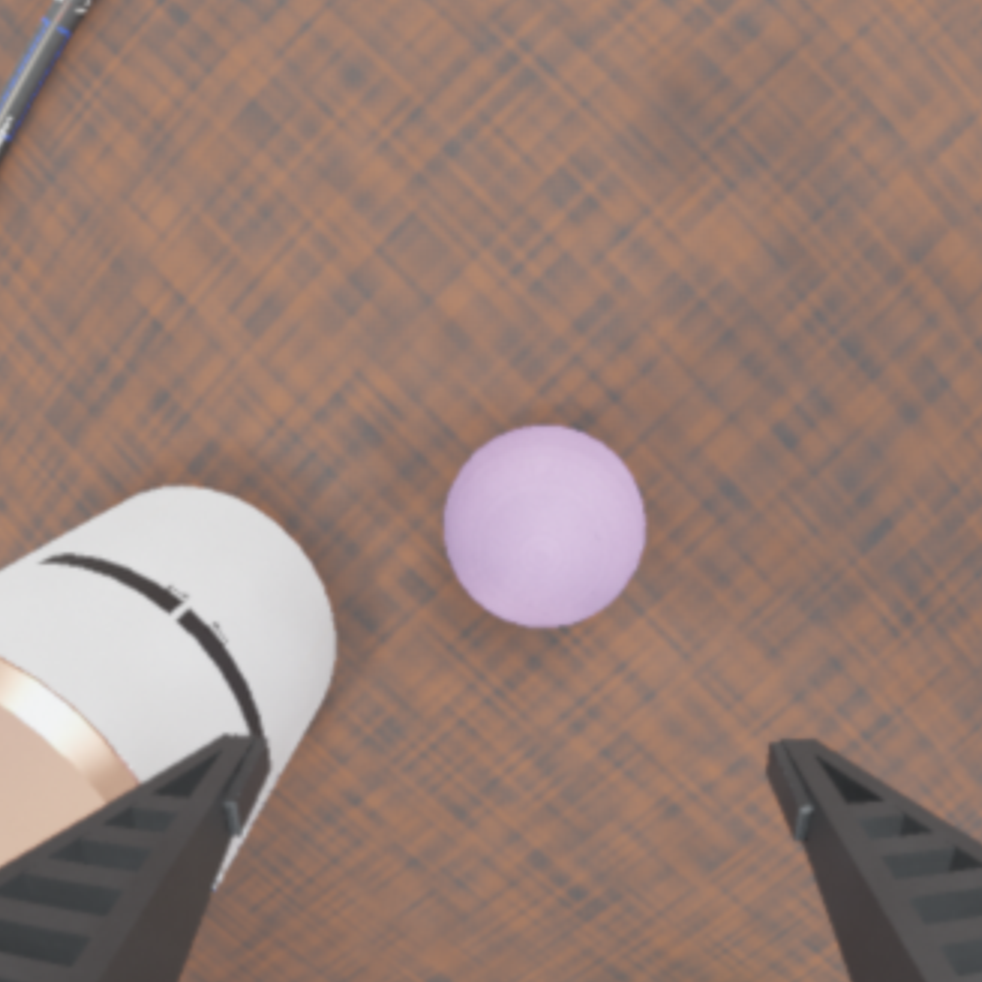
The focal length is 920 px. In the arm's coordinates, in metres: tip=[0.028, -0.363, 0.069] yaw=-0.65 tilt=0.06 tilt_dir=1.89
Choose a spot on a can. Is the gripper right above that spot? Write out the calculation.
Can: pixel (73, 689)
Going straight down, the gripper lands at: (537, 591)
Error right in the image ≈ -0.065 m
Error up in the image ≈ 0.003 m
Image right, in the arm's axes = (cos(yaw), sin(yaw)) = (cos(-0.65), sin(-0.65)) = (0.796, -0.605)
Image up, in the arm's axes = (-sin(yaw), cos(yaw)) = (0.605, 0.796)
Move = error right × image right + error up × image up = -0.065 × (0.796, -0.605) + 0.003 × (0.605, 0.796) = (-0.050, 0.042) m
Target = tip + move = (0.028, -0.363) + (-0.050, 0.042) = (-0.022, -0.321) m
Length of the move = √((-0.050)² + 0.042²) = 0.065 m
Lined up (within 0.02 m)? 0.065 ≥ 0.02, so no
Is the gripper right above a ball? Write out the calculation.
Ball: pixel (545, 527)
Going straight down, the gripper lands at: (537, 591)
Error right in the image ≈ 0.003 m
Error up in the image ≈ 0.013 m
Image right, in the arm's axes = (cos(yaw), sin(yaw)) = (cos(-0.65), sin(-0.65)) = (0.796, -0.605)
Image up, in the arm's axes = (-sin(yaw), cos(yaw)) = (0.605, 0.796)
Move = error right × image right + error up × image up = 0.003 × (0.796, -0.605) + 0.013 × (0.605, 0.796) = (0.010, 0.009) m
Target = tip + move = (0.028, -0.363) + (0.010, 0.009) = (0.038, -0.354) m
Length of the move = √(0.010² + 0.009²) = 0.013 m
Lined up (within 0.02 m)? 0.013 < 0.02, so yes
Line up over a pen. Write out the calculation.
Pen: pixel (7, 124)
Going straight down, the gripper lands at: (537, 591)
Error right in the image ≈ -0.135 m
Error up in the image ≈ 0.103 m
Image right, in the arm's axes = (cos(yaw), sin(yaw)) = (cos(-0.65), sin(-0.65)) = (0.796, -0.605)
Image up, in the arm's axes = (-sin(yaw), cos(yaw)) = (0.605, 0.796)
Move = error right × image right + error up × image up = -0.135 × (0.796, -0.605) + 0.103 × (0.605, 0.796) = (-0.045, 0.164) m
Target = tip + move = (0.028, -0.363) + (-0.045, 0.164) = (-0.017, -0.199) m
Length of the move = √((-0.045)² + 0.164²) = 0.170 m
Lined up to begin with (within 0.02 m)? 0.170 ≥ 0.02, so no
